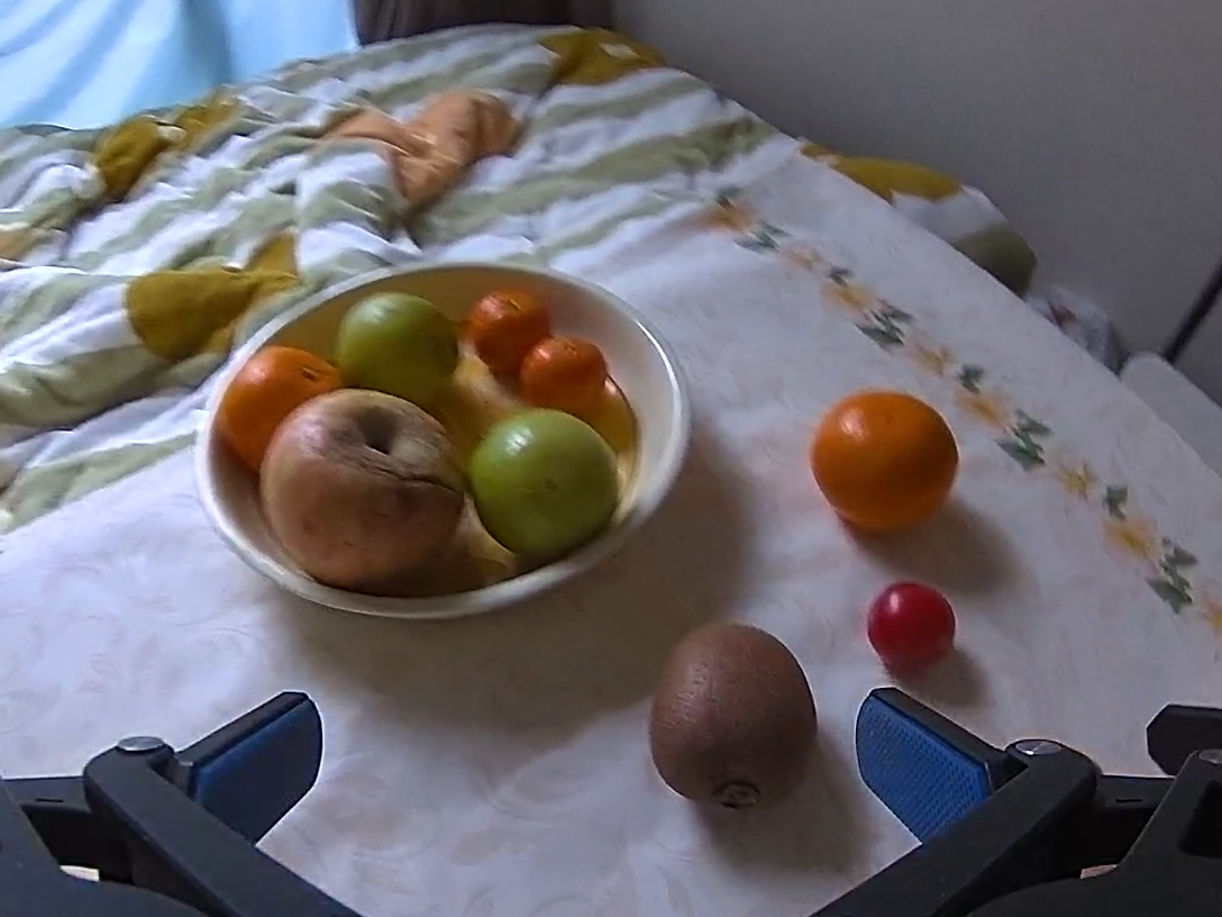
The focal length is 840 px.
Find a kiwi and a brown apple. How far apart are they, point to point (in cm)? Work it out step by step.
Kiwi: at (735, 719), depth ≈ 23.5 cm
Brown apple: at (361, 481), depth ≈ 25.3 cm
Gap across the image ≈ 13.2 cm
Depth gap = 25.3 - 23.5 = 1.8 cm
Total distance = √(gap across the image² + depth gap²) = √(13.2² + 1.8²) = 13.3 cm
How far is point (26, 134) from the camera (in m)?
0.945
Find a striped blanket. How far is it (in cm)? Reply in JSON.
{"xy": [24, 344], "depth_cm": 63.7}
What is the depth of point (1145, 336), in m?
0.774
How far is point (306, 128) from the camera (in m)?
0.894
